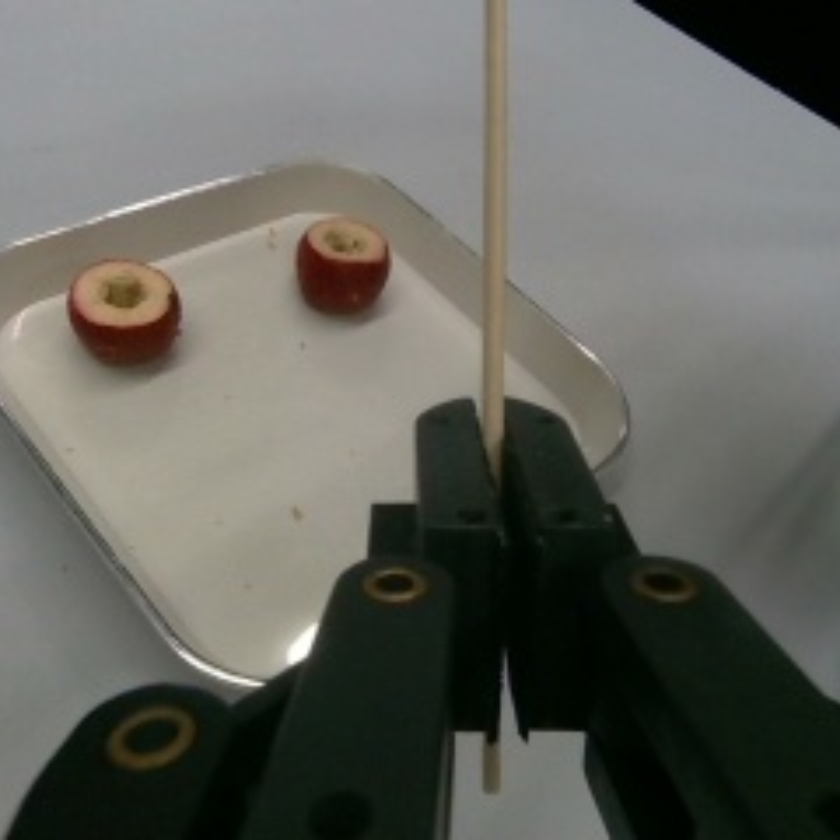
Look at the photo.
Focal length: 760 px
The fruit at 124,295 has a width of twenty-eight millimetres.
